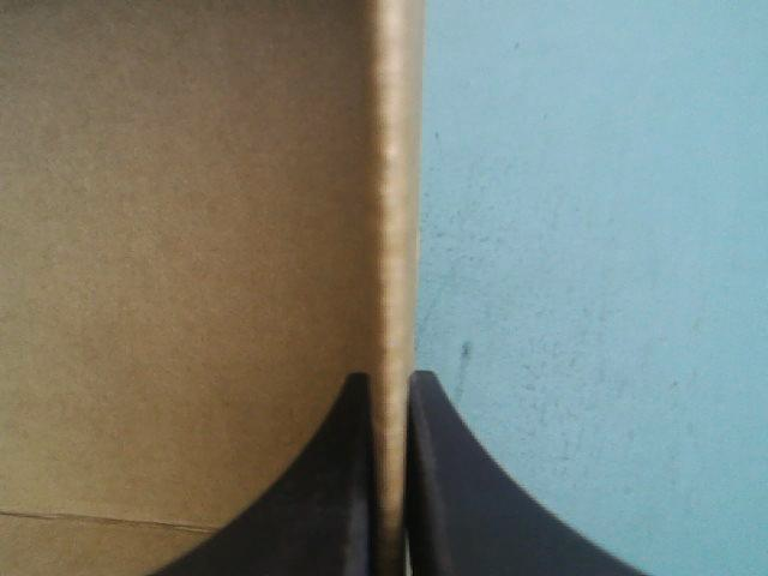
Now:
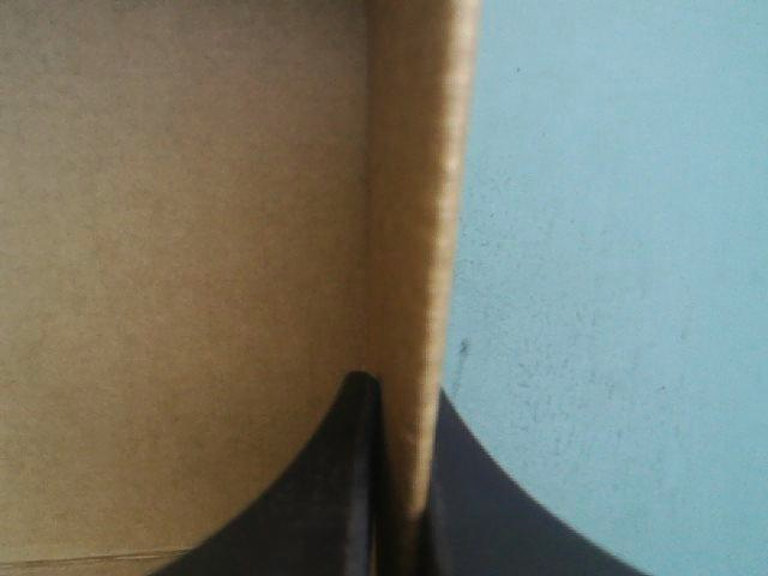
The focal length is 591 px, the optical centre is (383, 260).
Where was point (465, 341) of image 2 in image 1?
[466, 344]
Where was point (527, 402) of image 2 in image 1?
[534, 405]
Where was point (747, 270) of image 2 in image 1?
[763, 255]
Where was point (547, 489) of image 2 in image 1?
[557, 494]
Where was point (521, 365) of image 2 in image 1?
[526, 366]
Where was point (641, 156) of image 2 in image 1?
[650, 136]
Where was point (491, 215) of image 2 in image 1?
[491, 207]
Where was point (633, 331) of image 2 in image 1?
[643, 326]
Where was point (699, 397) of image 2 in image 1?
[713, 392]
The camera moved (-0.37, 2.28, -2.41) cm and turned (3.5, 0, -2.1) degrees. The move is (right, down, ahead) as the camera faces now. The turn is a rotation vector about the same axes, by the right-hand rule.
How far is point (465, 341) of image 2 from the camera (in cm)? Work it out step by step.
Match in image 1: (466, 344)
Lens distortion: small
With the camera's turn undone = (466, 344) rotated by (-3.5, 0, 2.1) degrees = (463, 384)
Parallax in y = 384 − 341 = 43 px
Pixels from centre = 384 − 260 = 124 px
Depth = (focal length × move down − pixels from centre × move ahead) / parallax = (591 × 2.28 − 124 × (-2.41)) / 43 = (1347.48 − (-298.84)) / 43 = 1646.32 / 43 = 38.3 cm
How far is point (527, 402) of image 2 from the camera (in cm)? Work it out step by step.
Match in image 1: (534, 405)
Lens distortion: small
With the camera's turn undone = (534, 405) rotated by (-3.5, 0, 2.1) degrees = (530, 449)
Parallax in y = 449 − 402 = 47 px
Pixels from centre = 449 − 260 = 189 px
Depth = (focal length × move down − pixels from centre × move ahead) / parallax = (591 × 2.28 − 189 × (-2.41)) / 47 = (1347.48 − (-455.49)) / 47 = 1802.97 / 47 = 38.4 cm
